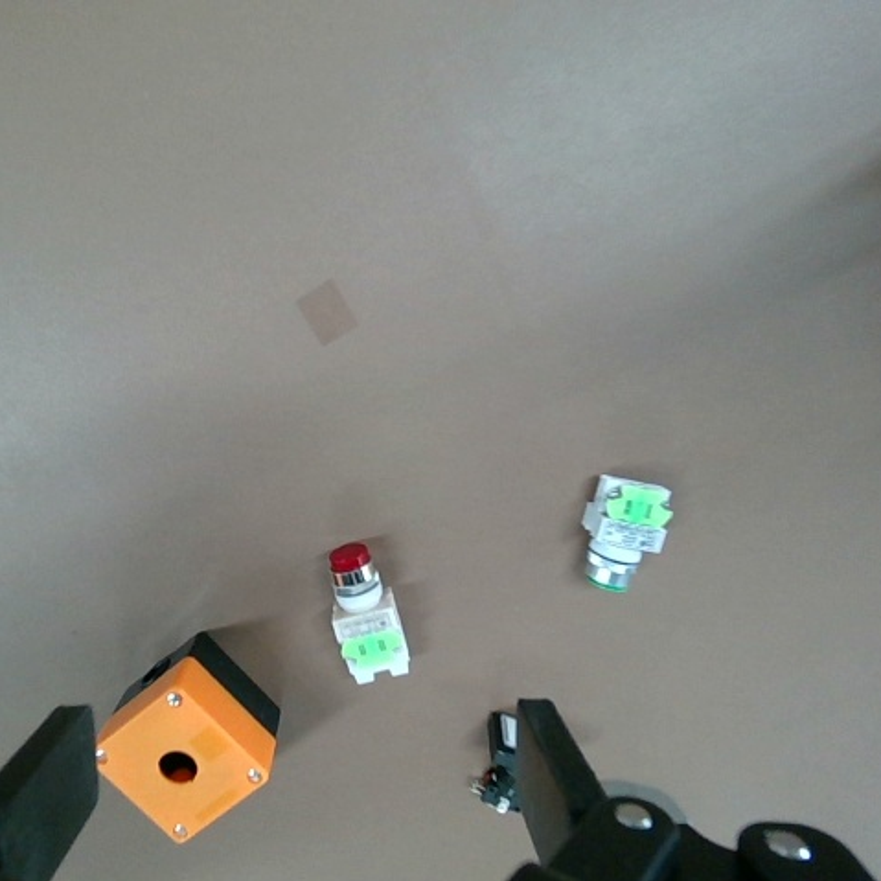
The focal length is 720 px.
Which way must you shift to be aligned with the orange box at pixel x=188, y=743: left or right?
I'd say left.
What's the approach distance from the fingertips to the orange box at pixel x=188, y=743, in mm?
It's 216 millimetres.
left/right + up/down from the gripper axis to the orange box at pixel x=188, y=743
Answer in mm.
It's 82 millimetres left and 119 millimetres down.
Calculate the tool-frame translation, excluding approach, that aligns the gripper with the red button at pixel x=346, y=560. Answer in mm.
The gripper should go 5 millimetres right and 22 millimetres down.
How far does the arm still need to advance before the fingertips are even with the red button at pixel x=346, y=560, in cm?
It's 24.3 centimetres.
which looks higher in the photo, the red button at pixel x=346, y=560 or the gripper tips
In the photo, the red button at pixel x=346, y=560 appears higher than the gripper tips.
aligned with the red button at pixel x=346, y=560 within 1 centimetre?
Nope
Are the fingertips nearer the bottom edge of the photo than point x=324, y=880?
Nope.
